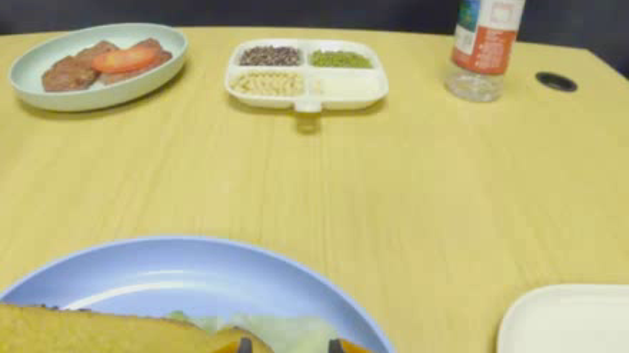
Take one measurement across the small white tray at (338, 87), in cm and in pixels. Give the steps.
True size ≈ 16.8 cm
Edge pixels: (223, 75), (386, 75)
Size in pixels = 386 − 223 = 163 px
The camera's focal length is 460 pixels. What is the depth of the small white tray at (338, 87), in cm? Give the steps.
Distance = focal length × true size / size in pixels = 460 × 16.8 / 163 = 47.4 cm
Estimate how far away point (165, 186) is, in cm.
31.9
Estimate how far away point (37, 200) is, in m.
0.292
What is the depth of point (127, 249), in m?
0.227
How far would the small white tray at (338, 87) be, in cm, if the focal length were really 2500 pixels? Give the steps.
Distance = focal length × true size / size in pixels = 2500 × 16.8 / 163 = 257.7 cm
